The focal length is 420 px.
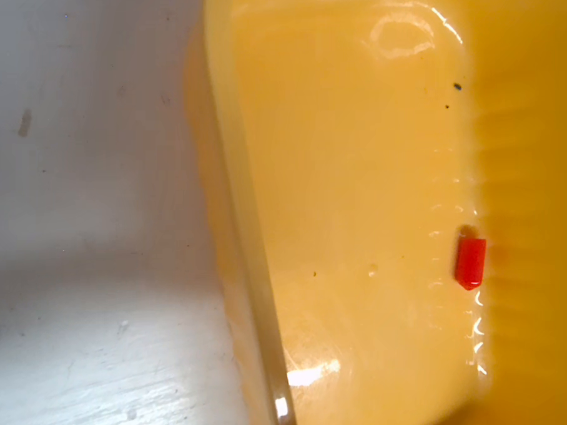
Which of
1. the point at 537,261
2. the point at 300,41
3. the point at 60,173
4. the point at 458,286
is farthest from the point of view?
the point at 458,286

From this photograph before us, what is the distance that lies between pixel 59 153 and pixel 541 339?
0.692 ft

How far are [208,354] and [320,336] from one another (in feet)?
0.157

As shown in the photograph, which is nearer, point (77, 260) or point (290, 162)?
point (77, 260)

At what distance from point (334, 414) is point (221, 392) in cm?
5.3

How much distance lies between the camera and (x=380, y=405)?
189 millimetres

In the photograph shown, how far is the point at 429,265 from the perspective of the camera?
0.199 m

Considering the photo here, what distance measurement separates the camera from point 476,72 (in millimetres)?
195

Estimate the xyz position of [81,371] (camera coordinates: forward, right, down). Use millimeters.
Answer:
(136, -67, 50)

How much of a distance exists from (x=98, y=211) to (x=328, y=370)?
10.8 cm

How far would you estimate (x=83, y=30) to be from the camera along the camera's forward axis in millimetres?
134

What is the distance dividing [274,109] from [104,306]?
0.088m

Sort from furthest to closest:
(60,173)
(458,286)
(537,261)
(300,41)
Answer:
(458,286)
(537,261)
(300,41)
(60,173)

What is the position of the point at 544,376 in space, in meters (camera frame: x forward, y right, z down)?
(0.189, 0.123, 0.072)

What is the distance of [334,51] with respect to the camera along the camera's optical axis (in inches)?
6.69

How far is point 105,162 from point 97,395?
7.3 centimetres

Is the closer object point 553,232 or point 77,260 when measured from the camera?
point 77,260

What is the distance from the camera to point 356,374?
0.599 ft

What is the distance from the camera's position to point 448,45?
19.4 cm

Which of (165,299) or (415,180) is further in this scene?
(415,180)

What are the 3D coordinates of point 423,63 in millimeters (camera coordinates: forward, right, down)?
(190, 61, -60)

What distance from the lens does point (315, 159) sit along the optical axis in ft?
0.554

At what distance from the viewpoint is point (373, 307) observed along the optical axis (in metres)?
0.185
